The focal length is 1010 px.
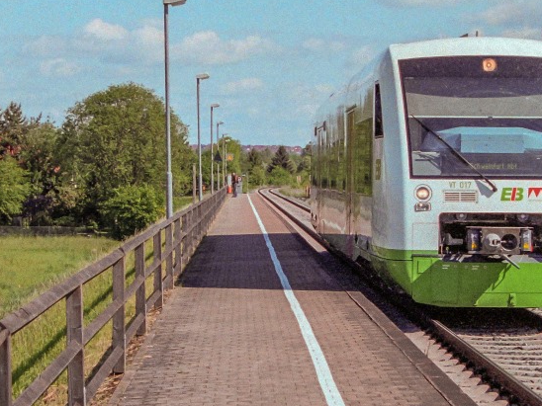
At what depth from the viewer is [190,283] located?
17.9m

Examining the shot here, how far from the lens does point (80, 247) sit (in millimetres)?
66023

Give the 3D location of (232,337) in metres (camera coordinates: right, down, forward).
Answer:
(-0.44, 1.56, 11.77)

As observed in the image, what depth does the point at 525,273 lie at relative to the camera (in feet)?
39.3

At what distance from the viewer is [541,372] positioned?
32.4ft

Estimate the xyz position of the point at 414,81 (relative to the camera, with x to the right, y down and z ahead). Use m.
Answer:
(1.75, -1.49, 12.48)

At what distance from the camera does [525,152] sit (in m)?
12.2

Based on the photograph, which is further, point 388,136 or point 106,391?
point 388,136

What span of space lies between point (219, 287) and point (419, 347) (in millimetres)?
6100

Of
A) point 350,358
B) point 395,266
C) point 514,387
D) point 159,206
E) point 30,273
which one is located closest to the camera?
point 514,387

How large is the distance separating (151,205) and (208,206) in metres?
43.6

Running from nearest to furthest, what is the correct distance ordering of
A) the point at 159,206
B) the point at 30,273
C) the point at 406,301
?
the point at 406,301 → the point at 30,273 → the point at 159,206

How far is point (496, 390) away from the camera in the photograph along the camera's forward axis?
358 inches

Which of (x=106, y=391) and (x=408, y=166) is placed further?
(x=408, y=166)

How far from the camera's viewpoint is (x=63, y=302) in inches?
724

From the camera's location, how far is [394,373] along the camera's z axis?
957 centimetres

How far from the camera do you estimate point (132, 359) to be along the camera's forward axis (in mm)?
10385

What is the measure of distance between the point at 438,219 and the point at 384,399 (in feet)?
13.4

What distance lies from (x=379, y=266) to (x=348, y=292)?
2.81m

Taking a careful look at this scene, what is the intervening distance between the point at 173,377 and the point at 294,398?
1.43m

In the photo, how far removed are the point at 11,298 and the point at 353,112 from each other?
55.9ft

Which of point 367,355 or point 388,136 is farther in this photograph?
point 388,136

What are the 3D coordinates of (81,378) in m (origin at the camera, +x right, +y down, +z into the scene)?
(-1.33, 1.24, 7.05)
